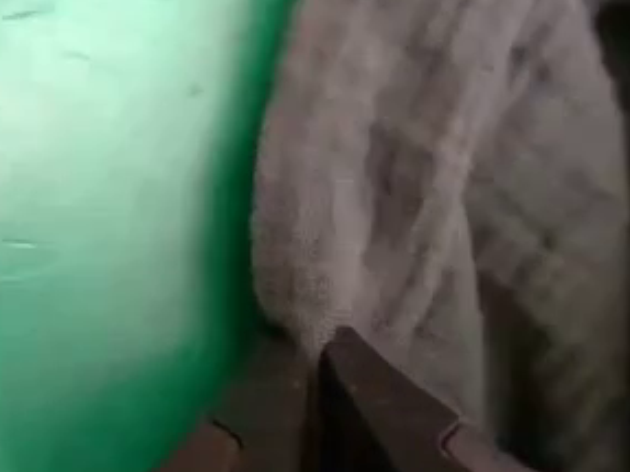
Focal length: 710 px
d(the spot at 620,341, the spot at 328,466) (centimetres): 7.1
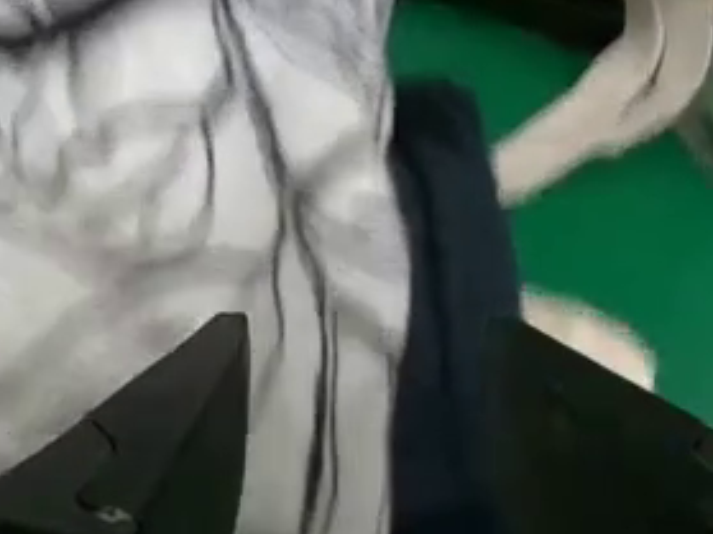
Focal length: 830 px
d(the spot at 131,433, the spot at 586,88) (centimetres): 34.3
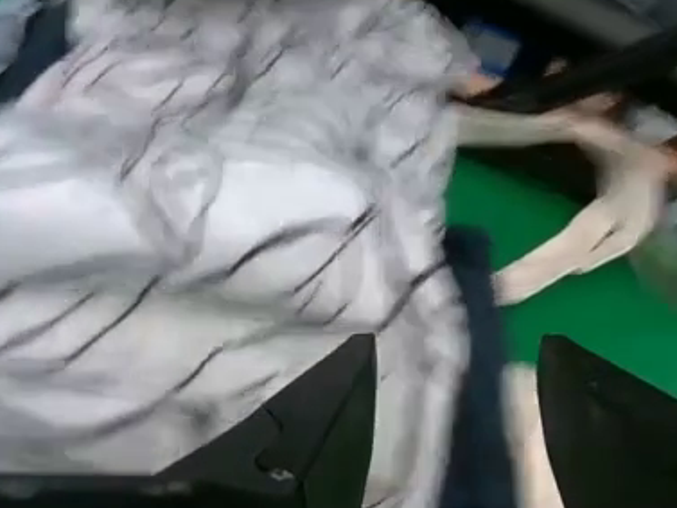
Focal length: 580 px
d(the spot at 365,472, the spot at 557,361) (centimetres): 3.5
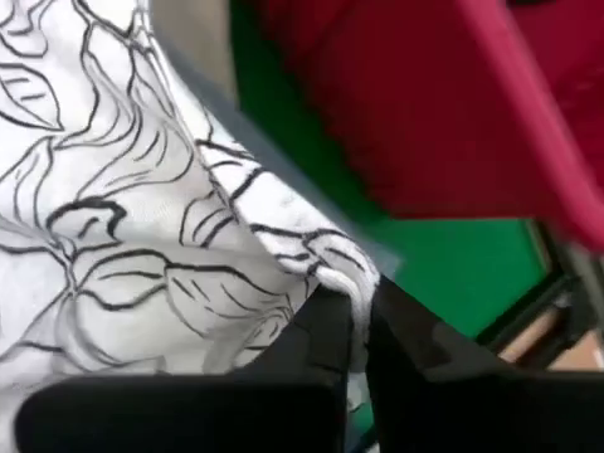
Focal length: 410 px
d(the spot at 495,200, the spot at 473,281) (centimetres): 20.8
